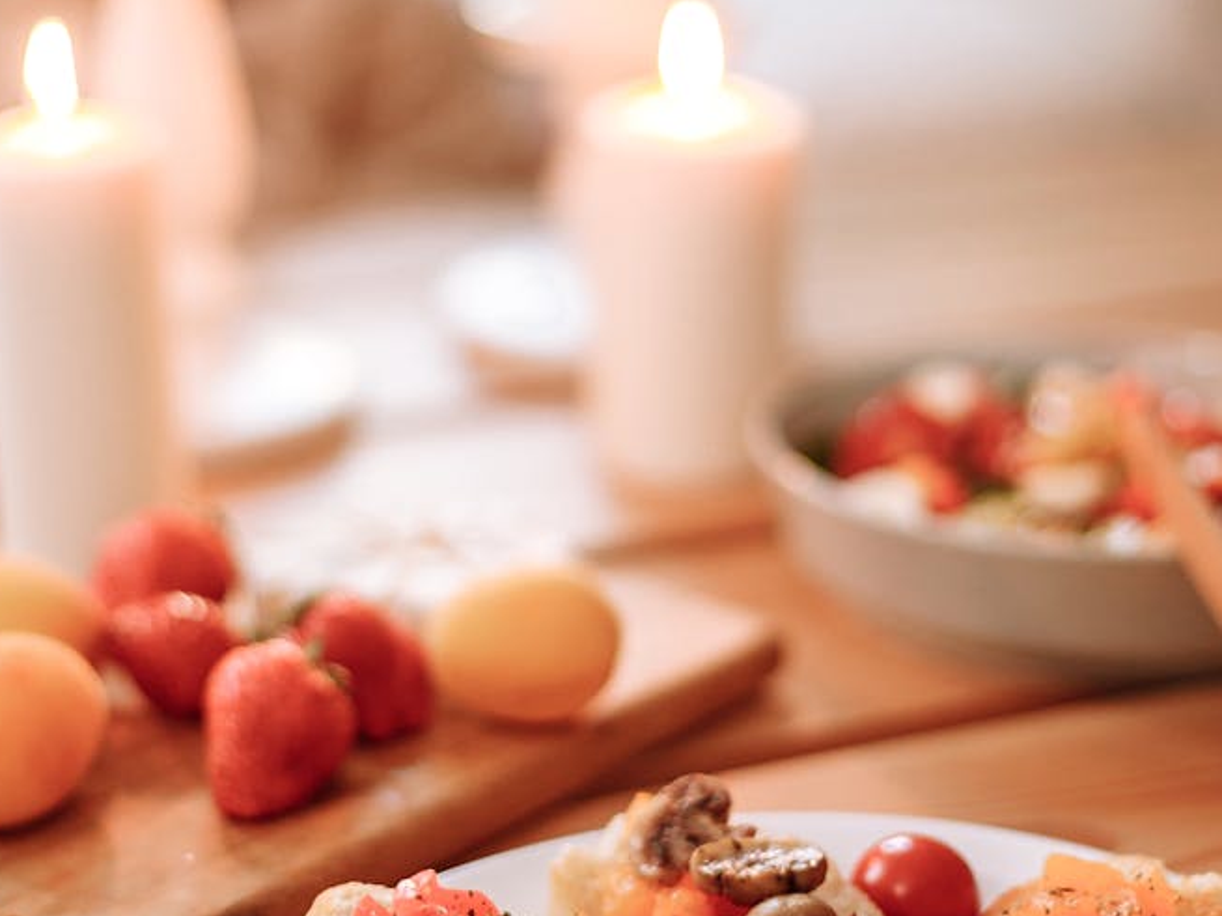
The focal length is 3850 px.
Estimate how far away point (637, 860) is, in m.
0.764
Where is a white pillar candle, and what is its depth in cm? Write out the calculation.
Pixel: (64, 318)
Opposite edges: (47, 23), (77, 573)
Size in the image = √((77 - 47)² + (573 - 23)²) = 551 px
Actual size ≈ 14.6 cm
Distance = focal length · actual size / size in the image = 3850 · 14.6 / 551 = 102.0 cm
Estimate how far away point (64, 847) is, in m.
0.838
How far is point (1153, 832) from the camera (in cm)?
86.5
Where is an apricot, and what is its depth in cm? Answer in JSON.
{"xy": [0, 728], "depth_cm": 82.8}
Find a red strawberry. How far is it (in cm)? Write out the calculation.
Pixel: (273, 728)
Opposite edges: (258, 816), (288, 637)
Size in the image = √((288 - 258)² + (816 - 637)²) = 181 px
Actual size ≈ 4.0 cm
Distance = focal length · actual size / size in the image = 3850 · 4.0 / 181 = 85.1 cm
